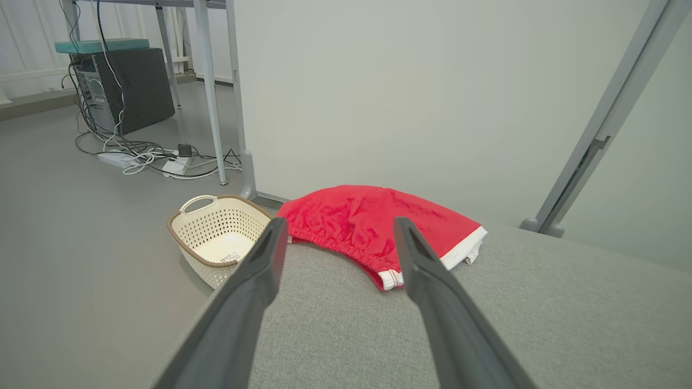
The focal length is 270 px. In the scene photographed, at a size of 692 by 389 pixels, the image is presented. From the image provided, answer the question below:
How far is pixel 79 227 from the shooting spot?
3.058 feet

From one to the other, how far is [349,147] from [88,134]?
6.023 feet

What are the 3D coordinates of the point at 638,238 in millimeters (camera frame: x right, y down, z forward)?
(804, 90, 691)

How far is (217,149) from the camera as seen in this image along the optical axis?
1.21 meters

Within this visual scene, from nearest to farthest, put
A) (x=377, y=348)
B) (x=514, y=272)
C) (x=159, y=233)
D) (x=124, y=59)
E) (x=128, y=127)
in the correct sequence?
(x=377, y=348) → (x=514, y=272) → (x=159, y=233) → (x=124, y=59) → (x=128, y=127)

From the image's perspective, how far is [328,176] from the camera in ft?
3.06

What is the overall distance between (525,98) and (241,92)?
2.715ft

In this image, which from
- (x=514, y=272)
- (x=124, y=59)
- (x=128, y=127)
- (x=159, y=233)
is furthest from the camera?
(x=128, y=127)

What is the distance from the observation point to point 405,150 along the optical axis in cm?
79.4

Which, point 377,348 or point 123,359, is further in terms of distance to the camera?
point 123,359

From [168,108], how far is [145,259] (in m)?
1.68

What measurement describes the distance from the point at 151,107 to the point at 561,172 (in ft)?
7.76

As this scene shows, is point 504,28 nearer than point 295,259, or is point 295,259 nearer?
point 295,259

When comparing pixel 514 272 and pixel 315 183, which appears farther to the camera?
pixel 315 183

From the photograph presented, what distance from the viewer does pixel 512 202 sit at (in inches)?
30.15

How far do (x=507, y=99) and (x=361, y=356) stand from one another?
26.95 inches

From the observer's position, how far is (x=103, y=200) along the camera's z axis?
1.07 m

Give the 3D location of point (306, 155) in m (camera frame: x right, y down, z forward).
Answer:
(-0.137, -0.174, 0.920)

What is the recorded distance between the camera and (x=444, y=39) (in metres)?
0.63

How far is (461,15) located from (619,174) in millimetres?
555

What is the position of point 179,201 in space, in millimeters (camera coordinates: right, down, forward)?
(-707, -18, 1119)

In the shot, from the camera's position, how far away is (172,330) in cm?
64.8

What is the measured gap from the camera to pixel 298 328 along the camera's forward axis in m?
0.28
